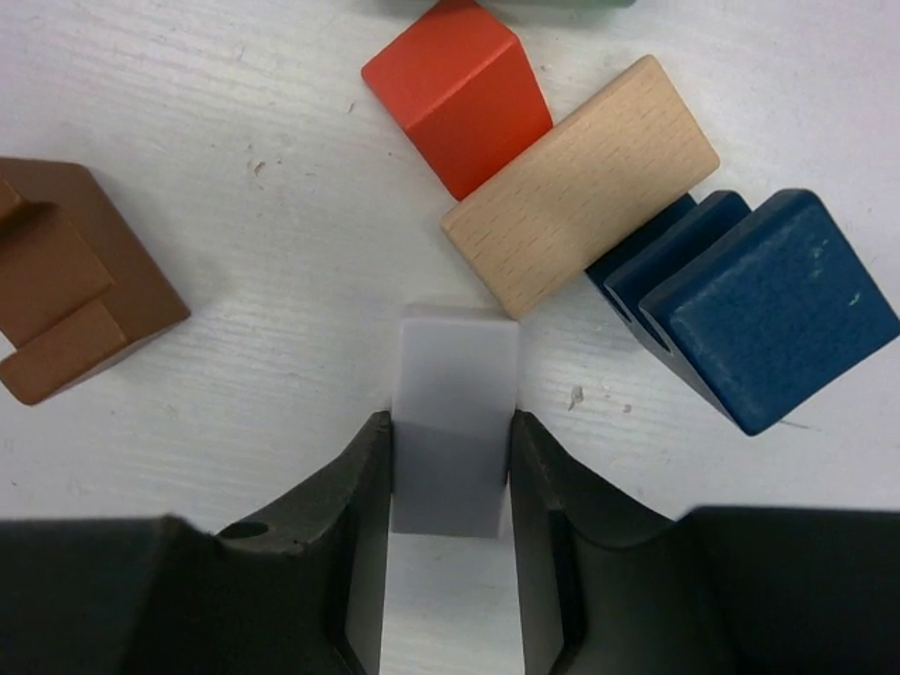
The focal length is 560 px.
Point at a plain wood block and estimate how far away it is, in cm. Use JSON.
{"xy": [629, 151], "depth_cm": 12.0}
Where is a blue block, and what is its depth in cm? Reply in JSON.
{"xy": [757, 303], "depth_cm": 8.5}
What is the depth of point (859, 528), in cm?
3.5
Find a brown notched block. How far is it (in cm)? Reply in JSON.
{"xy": [86, 296], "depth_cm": 12.0}
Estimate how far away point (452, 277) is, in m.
0.141
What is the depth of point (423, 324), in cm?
13.4
